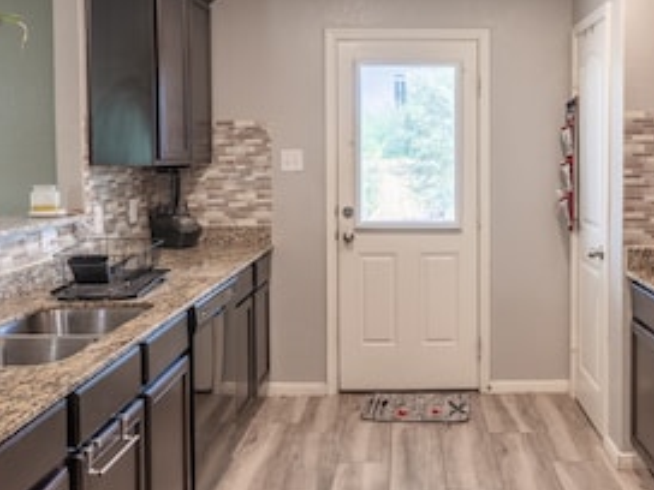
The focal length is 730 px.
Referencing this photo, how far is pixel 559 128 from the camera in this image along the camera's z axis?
154 inches

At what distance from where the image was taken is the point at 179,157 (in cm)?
357

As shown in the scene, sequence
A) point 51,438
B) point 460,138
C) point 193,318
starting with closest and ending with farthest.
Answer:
1. point 51,438
2. point 193,318
3. point 460,138

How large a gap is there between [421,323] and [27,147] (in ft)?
8.07

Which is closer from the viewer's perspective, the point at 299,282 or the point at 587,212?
the point at 587,212

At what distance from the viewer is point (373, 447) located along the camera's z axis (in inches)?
138

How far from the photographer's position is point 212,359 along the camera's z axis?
3.10 m

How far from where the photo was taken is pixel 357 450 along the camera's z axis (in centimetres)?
350

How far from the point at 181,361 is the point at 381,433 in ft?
4.38

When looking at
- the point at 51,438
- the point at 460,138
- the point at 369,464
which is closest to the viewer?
the point at 51,438

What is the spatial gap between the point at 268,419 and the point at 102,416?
1992mm

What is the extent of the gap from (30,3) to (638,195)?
348 centimetres

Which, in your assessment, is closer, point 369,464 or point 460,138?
point 369,464

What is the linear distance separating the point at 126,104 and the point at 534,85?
213 cm

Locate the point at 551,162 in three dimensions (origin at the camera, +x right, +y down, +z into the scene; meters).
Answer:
(1.26, -0.46, 3.94)

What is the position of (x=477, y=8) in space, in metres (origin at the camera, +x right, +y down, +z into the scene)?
(0.84, -1.32, 3.90)

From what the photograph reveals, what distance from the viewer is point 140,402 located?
2.34 meters

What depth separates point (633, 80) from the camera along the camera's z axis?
9.61 feet

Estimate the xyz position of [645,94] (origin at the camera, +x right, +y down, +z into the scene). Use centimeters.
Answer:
(136, -64, 293)

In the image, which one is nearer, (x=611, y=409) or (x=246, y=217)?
(x=611, y=409)

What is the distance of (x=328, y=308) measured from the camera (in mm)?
4210

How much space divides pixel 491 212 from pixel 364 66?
1089 mm

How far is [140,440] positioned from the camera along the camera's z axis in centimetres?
235
